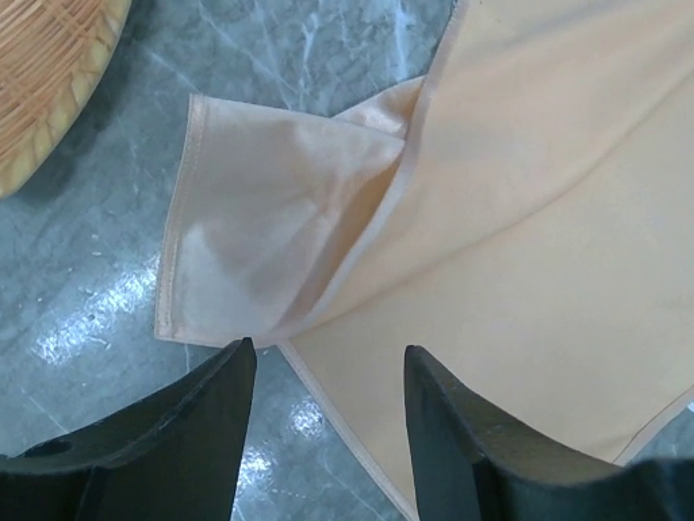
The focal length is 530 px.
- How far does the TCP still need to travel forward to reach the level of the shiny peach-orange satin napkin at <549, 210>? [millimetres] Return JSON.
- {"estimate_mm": 174}
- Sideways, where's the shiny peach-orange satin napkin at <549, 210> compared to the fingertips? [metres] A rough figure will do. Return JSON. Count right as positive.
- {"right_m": 0.13}
